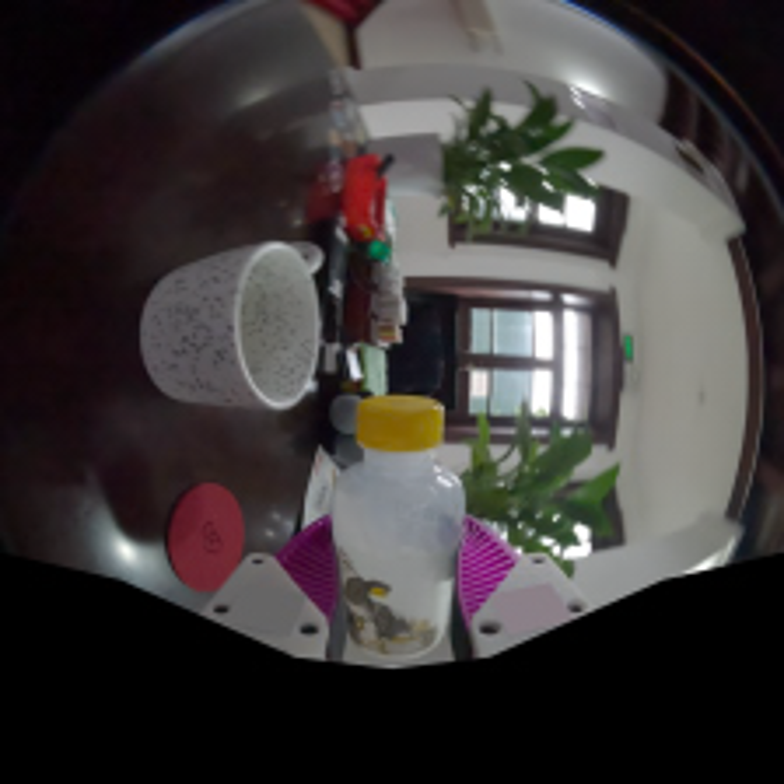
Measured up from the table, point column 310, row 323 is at 0.07 metres.
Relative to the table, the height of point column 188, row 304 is 0.05 metres.
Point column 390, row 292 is 0.06 metres above the table.
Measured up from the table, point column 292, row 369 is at 0.06 metres.
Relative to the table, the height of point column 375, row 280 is 0.04 metres.
